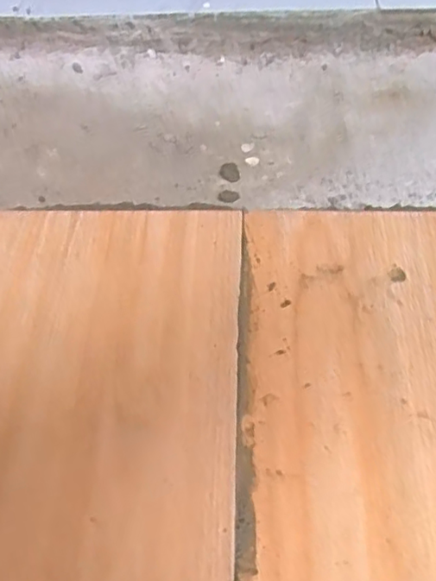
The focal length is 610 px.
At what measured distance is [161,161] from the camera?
730mm

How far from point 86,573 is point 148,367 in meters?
0.16

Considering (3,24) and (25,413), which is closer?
(25,413)

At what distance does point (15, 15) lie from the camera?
87.0cm

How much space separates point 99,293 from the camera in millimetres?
569

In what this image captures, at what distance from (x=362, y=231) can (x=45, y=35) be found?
22.31 inches

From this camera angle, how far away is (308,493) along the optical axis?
45.9cm

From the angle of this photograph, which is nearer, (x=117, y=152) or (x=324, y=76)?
(x=117, y=152)

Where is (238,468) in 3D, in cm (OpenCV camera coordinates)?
(1.6, 13.5, 46.7)

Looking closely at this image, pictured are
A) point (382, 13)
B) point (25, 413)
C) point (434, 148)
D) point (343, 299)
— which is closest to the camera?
point (25, 413)

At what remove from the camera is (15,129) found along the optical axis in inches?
30.63

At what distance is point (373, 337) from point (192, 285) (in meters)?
0.17

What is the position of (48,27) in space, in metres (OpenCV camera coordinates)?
(-0.242, -0.376, 0.856)

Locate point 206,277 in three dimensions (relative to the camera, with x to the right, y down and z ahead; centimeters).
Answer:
(-1.0, -1.2, 56.6)

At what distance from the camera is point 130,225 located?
622 millimetres

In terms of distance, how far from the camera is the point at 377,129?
2.442 ft

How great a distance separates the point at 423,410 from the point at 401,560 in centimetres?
11.7

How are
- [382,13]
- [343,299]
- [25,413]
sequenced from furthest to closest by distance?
1. [382,13]
2. [343,299]
3. [25,413]

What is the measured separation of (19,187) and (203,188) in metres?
0.22

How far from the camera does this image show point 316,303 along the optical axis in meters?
0.55

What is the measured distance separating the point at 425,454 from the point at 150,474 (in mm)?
213

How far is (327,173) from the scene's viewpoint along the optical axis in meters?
0.70

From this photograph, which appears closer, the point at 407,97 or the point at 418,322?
the point at 418,322
